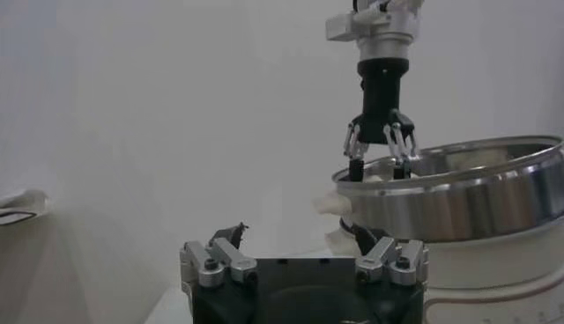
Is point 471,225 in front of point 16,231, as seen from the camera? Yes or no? Yes.
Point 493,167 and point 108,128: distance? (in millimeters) Just about 710 millimetres.
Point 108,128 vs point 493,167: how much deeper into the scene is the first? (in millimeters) About 365 millimetres further away.
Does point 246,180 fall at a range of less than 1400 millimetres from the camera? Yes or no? Yes.
